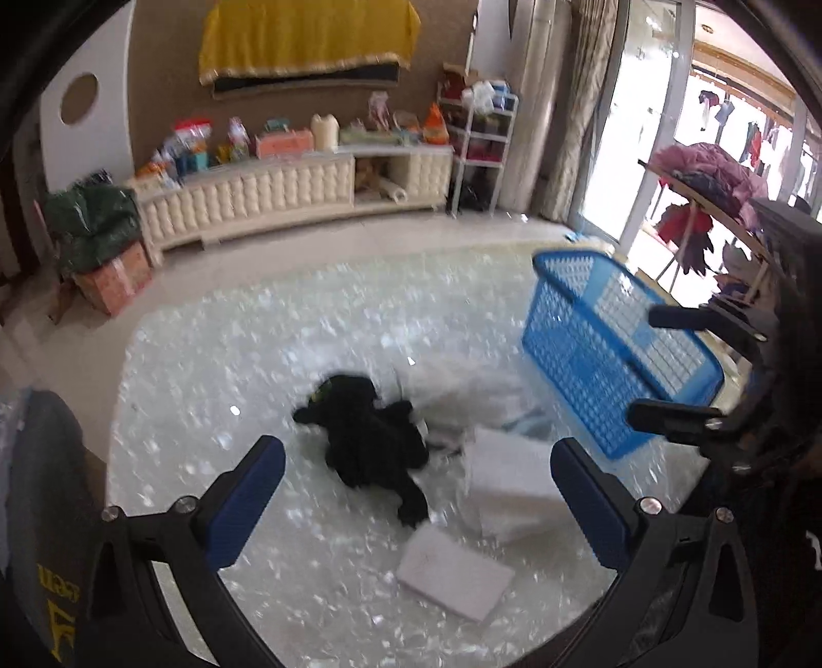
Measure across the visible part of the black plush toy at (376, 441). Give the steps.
Real size ≈ 13.1 cm
Opposite edges: (319, 381), (422, 490)
Apparent size = √((422 - 319)² + (490 - 381)²) = 150 px
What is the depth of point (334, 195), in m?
1.435
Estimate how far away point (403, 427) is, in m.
0.284
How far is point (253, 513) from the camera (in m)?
0.076
